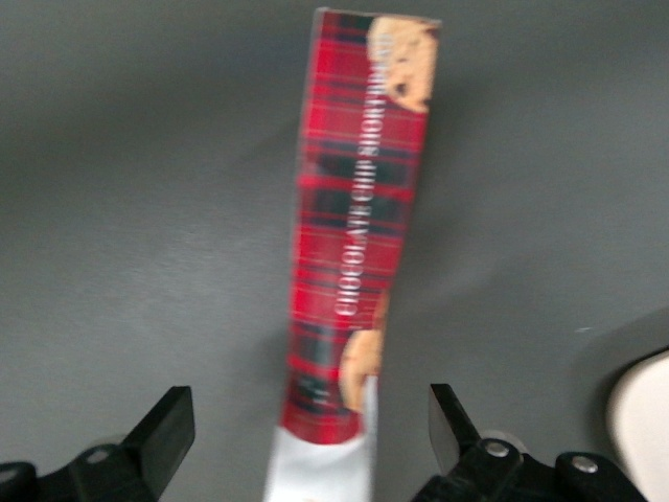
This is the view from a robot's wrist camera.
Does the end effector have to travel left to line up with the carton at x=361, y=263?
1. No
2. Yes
1
